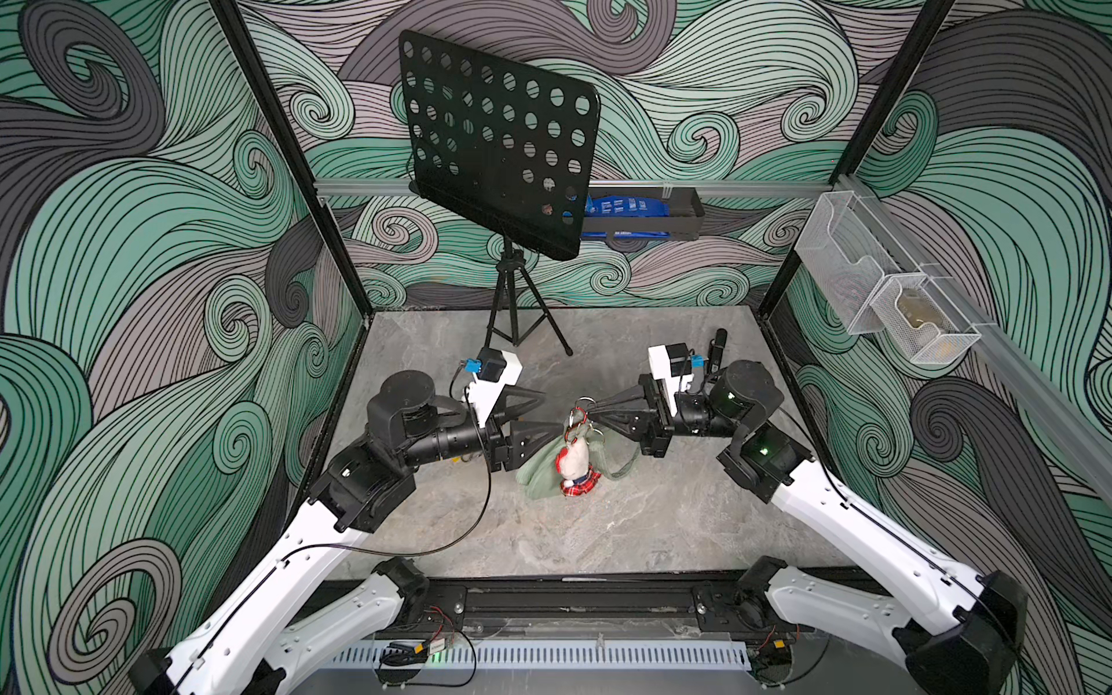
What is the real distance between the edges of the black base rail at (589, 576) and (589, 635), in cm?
9.0
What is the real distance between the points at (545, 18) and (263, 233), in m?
0.670
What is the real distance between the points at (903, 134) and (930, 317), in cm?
38.0
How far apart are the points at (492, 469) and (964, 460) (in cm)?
76.8
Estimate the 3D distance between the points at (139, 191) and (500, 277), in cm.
57.9
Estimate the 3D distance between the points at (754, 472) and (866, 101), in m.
0.811
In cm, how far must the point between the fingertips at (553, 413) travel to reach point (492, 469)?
11.2
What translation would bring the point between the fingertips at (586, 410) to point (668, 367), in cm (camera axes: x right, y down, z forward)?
8.9, -6.3, -7.4
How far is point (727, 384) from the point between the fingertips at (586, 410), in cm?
18.1
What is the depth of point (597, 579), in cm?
78.8
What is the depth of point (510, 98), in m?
0.625
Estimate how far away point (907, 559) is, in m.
0.420
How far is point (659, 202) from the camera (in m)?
0.964
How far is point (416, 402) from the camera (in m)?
0.438
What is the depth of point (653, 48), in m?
0.781
